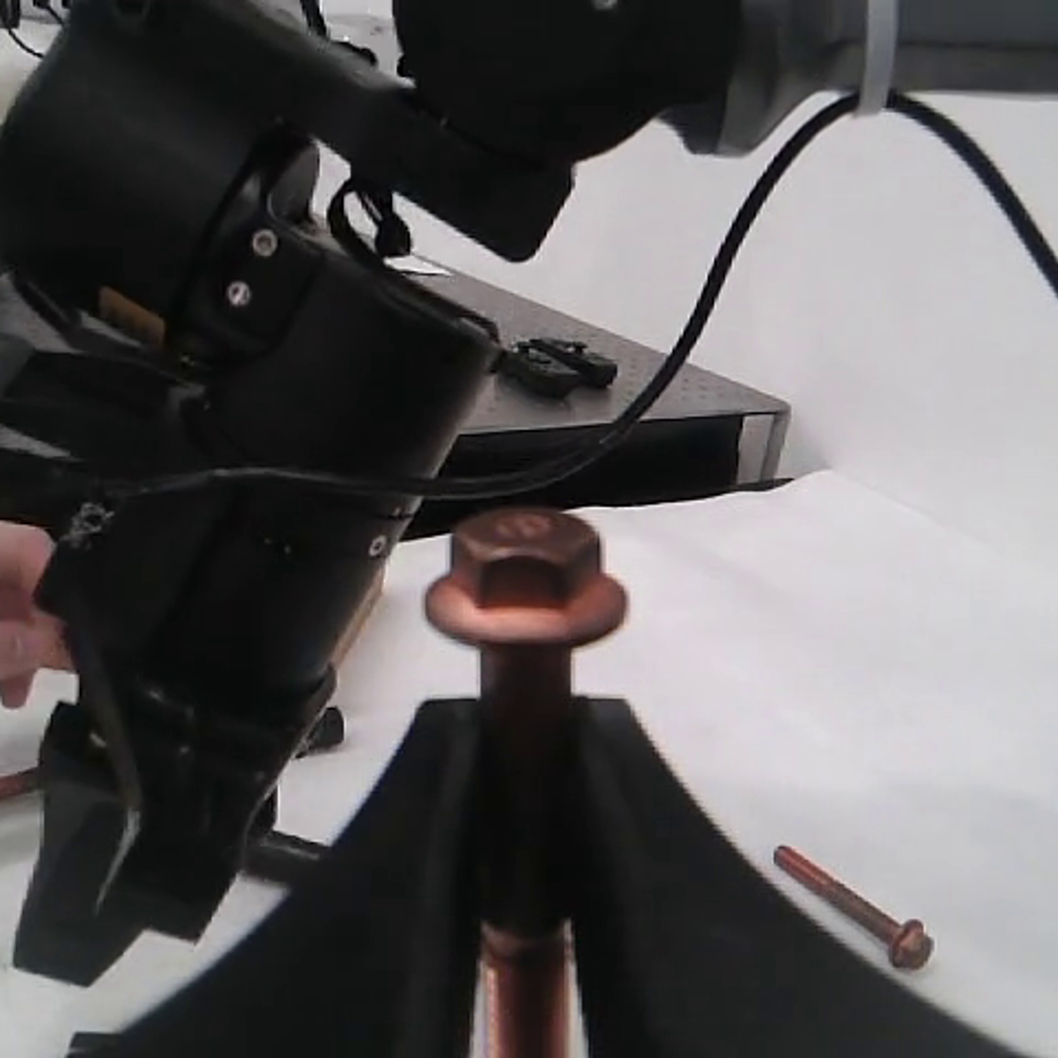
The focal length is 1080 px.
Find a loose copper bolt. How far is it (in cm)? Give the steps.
Pixel: (854, 909)
Endpoints: (798, 851), (927, 961)
Size in the image = √((927 − 798)² + (961 − 851)²) = 170 px
Real size ≈ 6.9 cm
Depth = focal length × real size / size in the image = 1080 × 6.9 / 170 = 43.8 cm
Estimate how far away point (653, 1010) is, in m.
0.07
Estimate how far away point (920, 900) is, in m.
0.46
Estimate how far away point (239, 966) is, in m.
0.07
